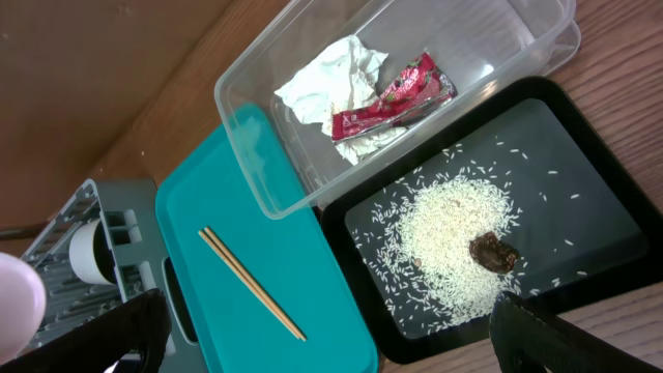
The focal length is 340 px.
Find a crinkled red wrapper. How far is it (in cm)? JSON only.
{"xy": [420, 91], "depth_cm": 35.1}
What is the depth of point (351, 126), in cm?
34.9
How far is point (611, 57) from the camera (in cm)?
28.7
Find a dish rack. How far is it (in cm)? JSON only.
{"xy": [116, 202], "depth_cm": 56.2}
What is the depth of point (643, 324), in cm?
27.2
